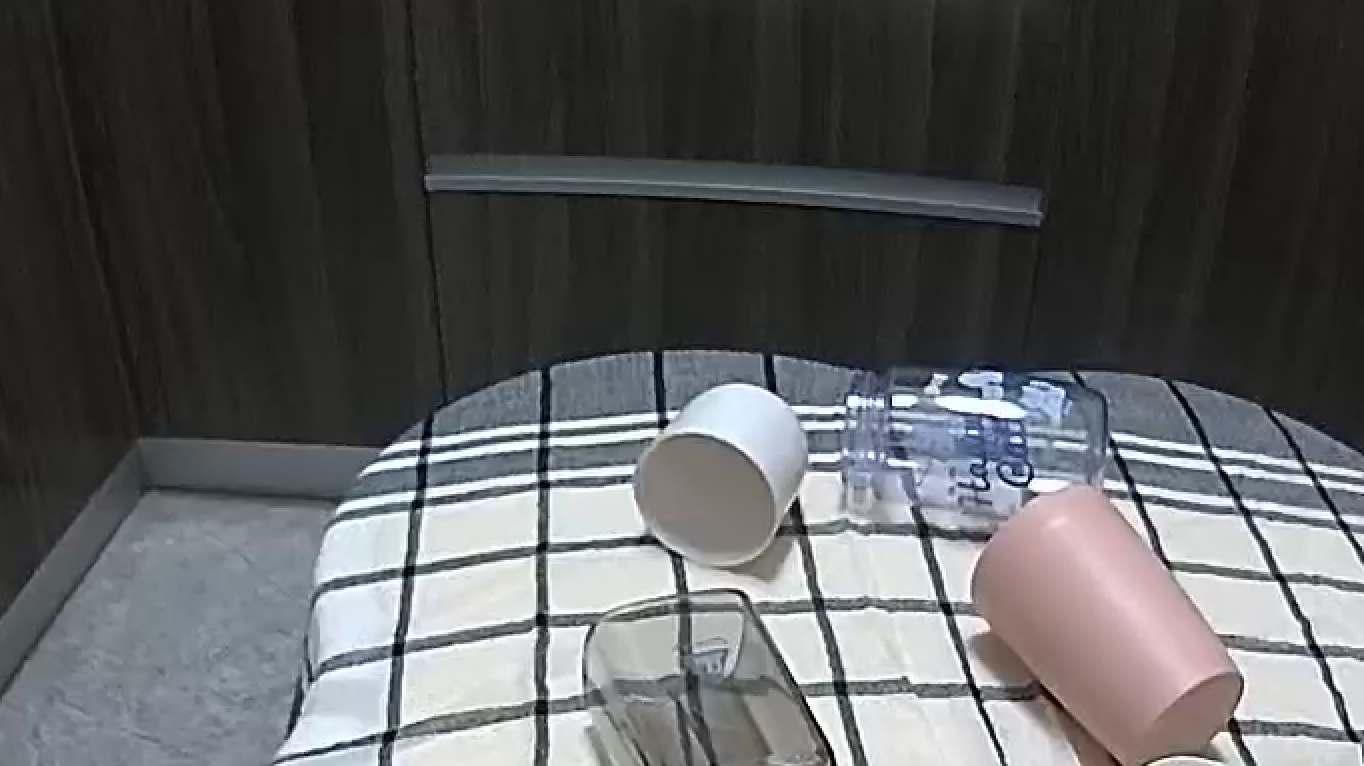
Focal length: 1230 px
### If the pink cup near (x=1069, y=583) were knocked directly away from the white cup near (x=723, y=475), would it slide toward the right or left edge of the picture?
right

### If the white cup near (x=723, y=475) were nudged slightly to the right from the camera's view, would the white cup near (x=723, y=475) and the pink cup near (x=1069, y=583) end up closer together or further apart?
closer together

